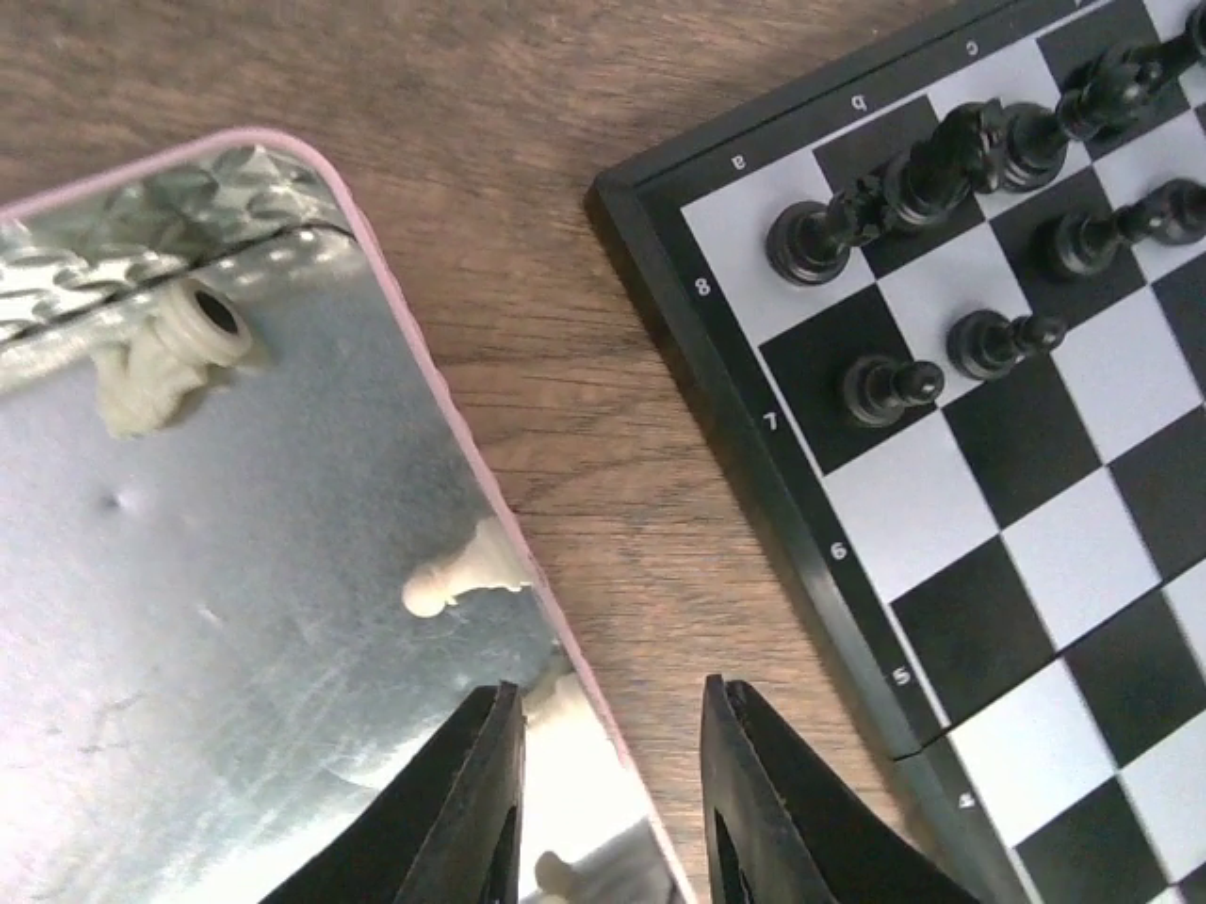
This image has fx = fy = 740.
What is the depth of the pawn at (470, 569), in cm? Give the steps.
True size: about 2.5 cm
Endpoints: (403, 603), (512, 549)
Size in the image = sqrt((512 - 403)^2 + (603 - 549)^2) = 122 px
Depth = focal length * true size / size in the image = 740 * 2.5 / 122 = 15.2 cm
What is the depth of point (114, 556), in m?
0.146
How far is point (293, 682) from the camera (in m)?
0.152
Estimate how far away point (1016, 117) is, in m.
0.158
